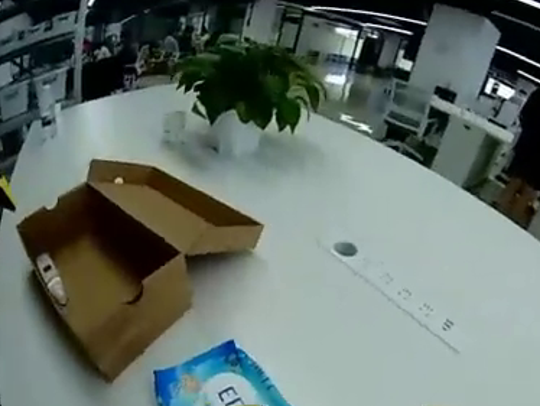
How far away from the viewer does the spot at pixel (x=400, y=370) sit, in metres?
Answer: 0.310
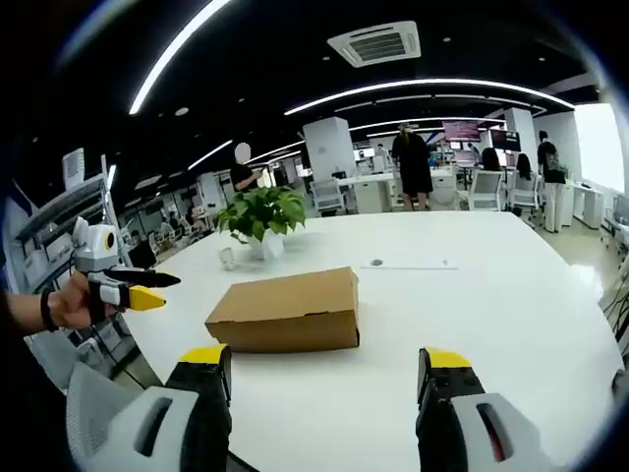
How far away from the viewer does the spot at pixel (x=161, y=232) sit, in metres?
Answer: 4.394
